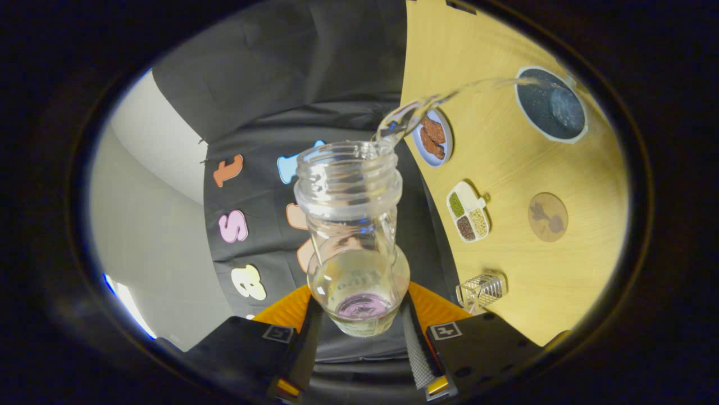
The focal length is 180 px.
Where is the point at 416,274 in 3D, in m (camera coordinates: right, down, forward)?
(0.204, 0.293, 0.668)

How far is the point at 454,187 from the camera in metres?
0.422

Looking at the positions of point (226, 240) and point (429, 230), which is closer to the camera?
point (429, 230)

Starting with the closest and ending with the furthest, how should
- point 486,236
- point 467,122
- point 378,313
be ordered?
point 378,313, point 467,122, point 486,236

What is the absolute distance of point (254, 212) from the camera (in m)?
0.826

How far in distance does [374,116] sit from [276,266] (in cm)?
97.0

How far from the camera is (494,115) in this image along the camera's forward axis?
0.201 meters

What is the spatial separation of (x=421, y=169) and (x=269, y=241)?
0.749 meters

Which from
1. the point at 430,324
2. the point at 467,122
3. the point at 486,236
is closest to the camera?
the point at 430,324

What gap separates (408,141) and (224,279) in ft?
4.202

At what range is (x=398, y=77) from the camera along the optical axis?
2.323ft

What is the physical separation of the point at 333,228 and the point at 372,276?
40 mm

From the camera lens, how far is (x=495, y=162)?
9.78 inches

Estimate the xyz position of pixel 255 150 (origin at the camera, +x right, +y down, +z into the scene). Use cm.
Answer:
(-64.0, -39.8, 89.7)

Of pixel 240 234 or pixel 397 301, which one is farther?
pixel 240 234

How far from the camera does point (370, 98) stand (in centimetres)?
82.4

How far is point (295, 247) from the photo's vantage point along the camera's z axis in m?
0.761

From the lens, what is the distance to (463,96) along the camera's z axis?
0.245 metres

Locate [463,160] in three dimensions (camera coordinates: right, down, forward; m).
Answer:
(0.213, -0.121, 0.346)

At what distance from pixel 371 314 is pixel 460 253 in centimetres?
46.7

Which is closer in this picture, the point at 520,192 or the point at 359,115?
the point at 520,192

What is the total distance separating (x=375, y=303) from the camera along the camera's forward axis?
3.75 inches

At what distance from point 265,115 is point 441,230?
118.5 cm
